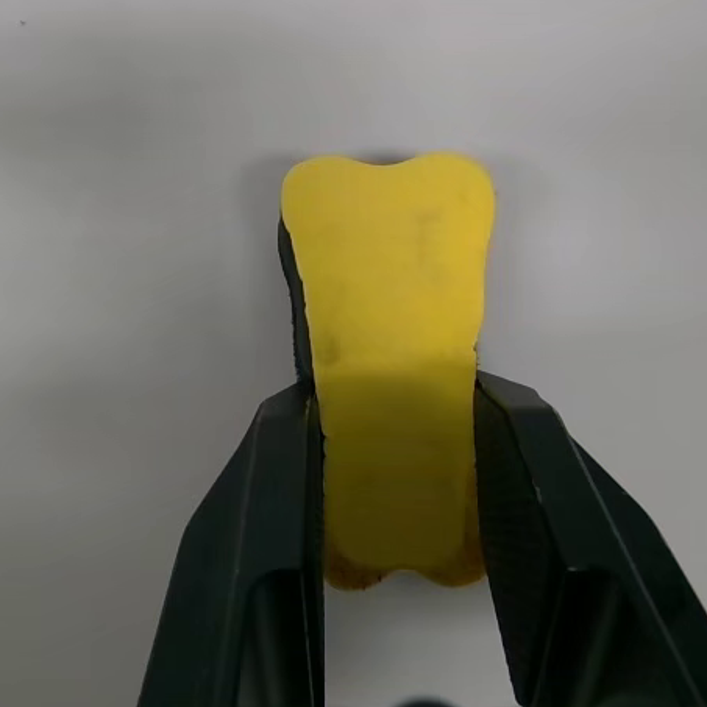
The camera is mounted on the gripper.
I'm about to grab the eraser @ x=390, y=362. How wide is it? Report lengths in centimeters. Best guess: 2.7 cm.
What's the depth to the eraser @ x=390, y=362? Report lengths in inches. Around 3.5 in.
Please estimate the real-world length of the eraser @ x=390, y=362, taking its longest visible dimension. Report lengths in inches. About 2.4 in, I think.
